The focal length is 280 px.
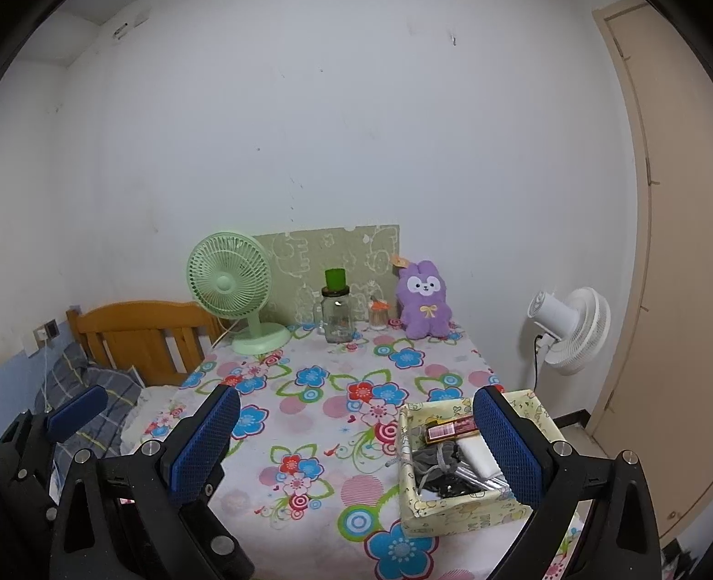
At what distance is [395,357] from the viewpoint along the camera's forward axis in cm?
64.4

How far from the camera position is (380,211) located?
774mm

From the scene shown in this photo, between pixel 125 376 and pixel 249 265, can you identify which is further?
pixel 125 376

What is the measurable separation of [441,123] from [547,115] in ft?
1.348

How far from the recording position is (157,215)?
2.471 feet

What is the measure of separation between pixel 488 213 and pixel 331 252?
1.609 ft

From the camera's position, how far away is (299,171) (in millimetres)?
737

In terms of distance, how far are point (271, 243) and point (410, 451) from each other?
27.21 inches

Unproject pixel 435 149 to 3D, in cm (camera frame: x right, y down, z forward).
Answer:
(22.4, -40.5, 71.5)

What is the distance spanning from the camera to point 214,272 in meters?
0.581

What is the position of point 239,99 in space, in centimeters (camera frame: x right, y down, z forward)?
(-35.0, -58.0, 65.6)

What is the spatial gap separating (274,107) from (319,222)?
38.1 cm

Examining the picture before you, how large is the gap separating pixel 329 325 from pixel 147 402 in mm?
601

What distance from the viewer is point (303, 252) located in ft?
2.656

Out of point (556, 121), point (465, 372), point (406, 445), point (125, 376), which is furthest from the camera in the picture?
point (125, 376)

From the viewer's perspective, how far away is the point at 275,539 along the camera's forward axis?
0.230 metres

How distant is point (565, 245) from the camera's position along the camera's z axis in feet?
2.580

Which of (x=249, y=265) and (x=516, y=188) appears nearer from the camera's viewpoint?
(x=249, y=265)

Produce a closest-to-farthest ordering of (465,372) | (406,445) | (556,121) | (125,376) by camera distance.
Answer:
1. (406,445)
2. (465,372)
3. (556,121)
4. (125,376)

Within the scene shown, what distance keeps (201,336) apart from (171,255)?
0.301 meters

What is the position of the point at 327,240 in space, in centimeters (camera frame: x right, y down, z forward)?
(-8.3, -14.1, 80.0)

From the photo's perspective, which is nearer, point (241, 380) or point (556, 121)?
point (241, 380)

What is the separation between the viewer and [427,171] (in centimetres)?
73.8
